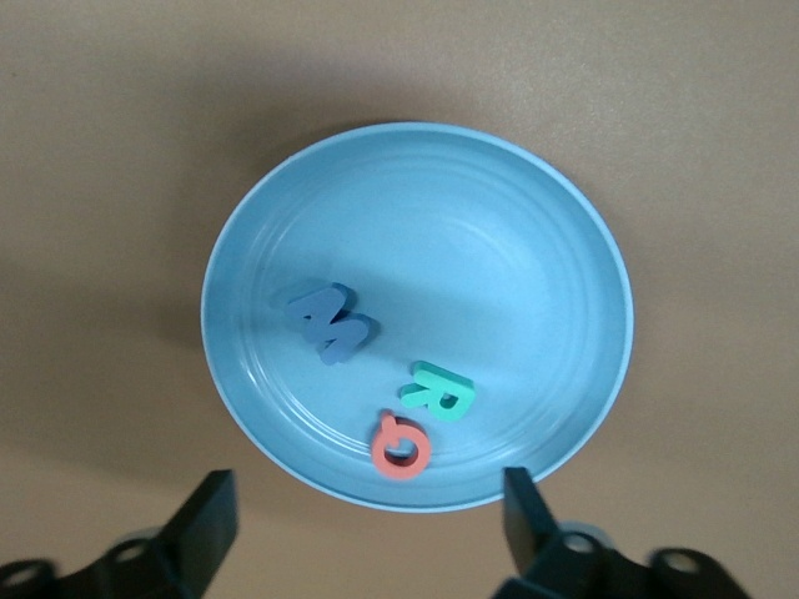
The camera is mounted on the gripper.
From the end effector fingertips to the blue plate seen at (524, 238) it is 12.3 cm.
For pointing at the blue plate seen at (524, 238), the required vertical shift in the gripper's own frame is up.
